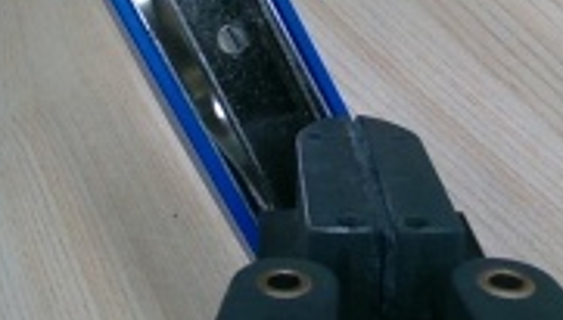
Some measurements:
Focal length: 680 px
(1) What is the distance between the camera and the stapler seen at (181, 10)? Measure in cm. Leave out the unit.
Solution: 9.4
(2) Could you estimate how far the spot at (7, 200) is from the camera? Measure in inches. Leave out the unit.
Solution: 7.6
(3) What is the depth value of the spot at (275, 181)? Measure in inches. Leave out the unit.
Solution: 4.0
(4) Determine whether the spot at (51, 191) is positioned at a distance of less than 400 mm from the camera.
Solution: yes
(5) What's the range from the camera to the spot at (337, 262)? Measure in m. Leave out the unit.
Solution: 0.075
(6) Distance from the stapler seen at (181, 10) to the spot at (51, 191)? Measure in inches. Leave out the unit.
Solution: 4.6
